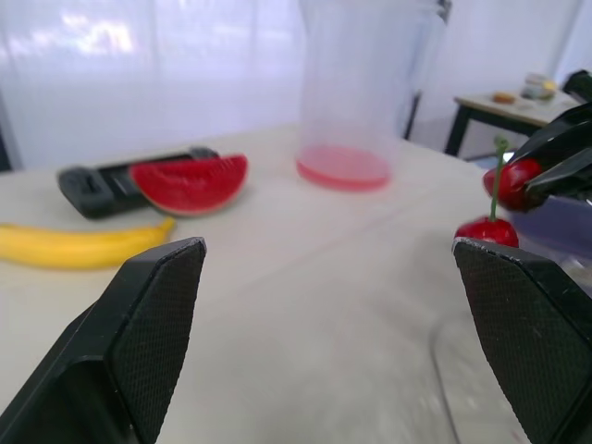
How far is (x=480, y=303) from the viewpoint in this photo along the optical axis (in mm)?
88

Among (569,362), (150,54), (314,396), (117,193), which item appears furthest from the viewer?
(150,54)

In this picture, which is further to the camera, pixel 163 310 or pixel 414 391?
pixel 414 391

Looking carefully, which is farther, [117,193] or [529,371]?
[117,193]

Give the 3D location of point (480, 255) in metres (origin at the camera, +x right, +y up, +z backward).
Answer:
(0.045, -0.008, -0.089)

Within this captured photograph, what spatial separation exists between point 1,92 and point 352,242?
63.5 cm

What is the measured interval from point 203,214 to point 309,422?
11.58 inches

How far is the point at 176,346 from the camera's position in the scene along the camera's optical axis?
0.256ft

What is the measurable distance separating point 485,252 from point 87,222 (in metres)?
0.431

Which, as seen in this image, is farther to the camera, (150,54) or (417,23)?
(150,54)

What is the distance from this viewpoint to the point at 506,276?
0.078 metres

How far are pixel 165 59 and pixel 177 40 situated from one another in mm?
48

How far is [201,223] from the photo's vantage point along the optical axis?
1.437 feet

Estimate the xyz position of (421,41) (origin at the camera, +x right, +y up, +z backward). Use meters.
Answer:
(0.178, 0.263, -0.522)

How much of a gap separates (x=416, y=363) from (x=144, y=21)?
75.6 centimetres

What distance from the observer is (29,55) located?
606mm

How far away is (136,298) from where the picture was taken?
0.064 m

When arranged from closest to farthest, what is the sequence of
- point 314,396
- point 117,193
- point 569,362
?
1. point 569,362
2. point 314,396
3. point 117,193

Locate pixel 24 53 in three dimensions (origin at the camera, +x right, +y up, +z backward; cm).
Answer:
(-45.7, 28.4, -60.1)

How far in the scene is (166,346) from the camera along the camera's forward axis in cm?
7.2

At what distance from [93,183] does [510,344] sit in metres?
0.467

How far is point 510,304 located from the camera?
7.6 cm

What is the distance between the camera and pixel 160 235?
0.386 metres
